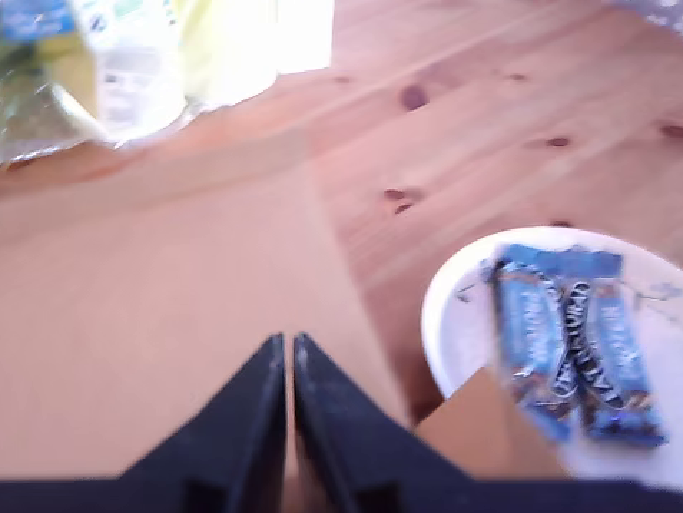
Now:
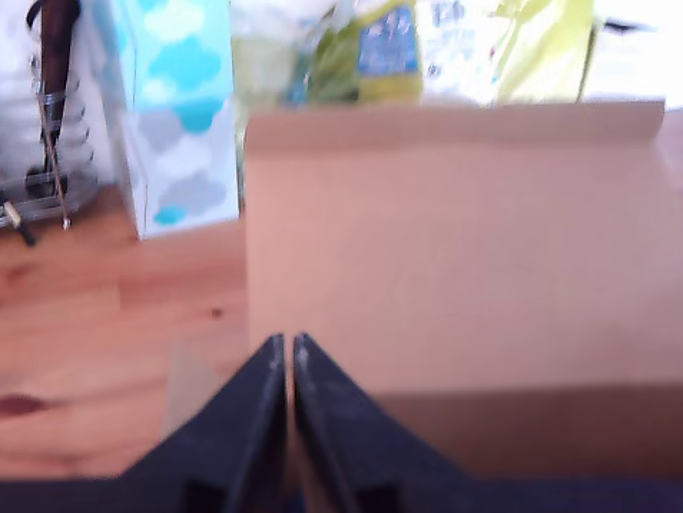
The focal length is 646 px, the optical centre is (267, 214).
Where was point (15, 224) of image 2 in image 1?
out of view
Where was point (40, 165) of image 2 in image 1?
out of view
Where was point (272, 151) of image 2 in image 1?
out of view
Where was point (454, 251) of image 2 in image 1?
[91, 362]
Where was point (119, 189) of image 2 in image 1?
out of view
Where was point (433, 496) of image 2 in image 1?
on the gripper
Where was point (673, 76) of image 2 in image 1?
out of view
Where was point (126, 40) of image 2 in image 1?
out of view
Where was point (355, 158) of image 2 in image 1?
out of view
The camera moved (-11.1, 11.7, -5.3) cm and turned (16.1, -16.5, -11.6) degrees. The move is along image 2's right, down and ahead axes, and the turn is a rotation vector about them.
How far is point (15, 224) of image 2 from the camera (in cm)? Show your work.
Same point in image 1: out of view, so can't triangulate
Depth by eye: about 56.8 cm
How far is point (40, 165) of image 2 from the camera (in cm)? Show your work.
Same point in image 1: out of view, so can't triangulate
Depth by eye: about 60.0 cm
